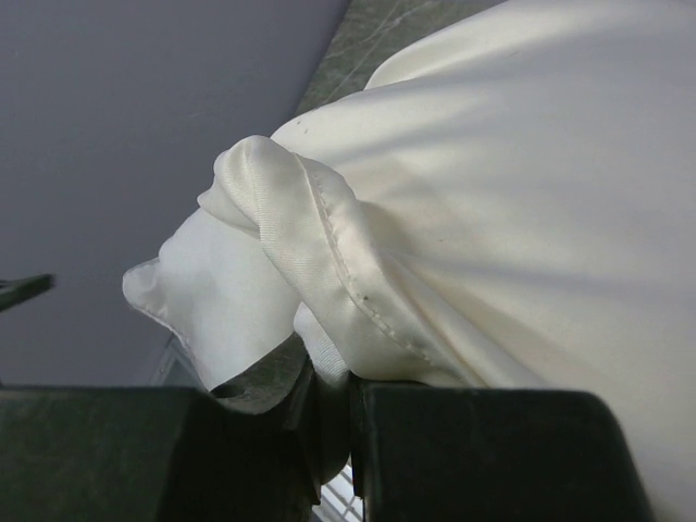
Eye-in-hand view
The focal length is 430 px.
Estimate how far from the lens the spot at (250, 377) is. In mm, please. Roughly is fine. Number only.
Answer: 81
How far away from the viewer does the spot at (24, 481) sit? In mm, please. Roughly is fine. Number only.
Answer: 30
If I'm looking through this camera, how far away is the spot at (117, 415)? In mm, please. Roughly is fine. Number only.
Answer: 32
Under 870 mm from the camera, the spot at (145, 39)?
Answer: yes
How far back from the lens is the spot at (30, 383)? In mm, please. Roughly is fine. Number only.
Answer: 696
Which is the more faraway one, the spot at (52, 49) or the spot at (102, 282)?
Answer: spot at (102, 282)
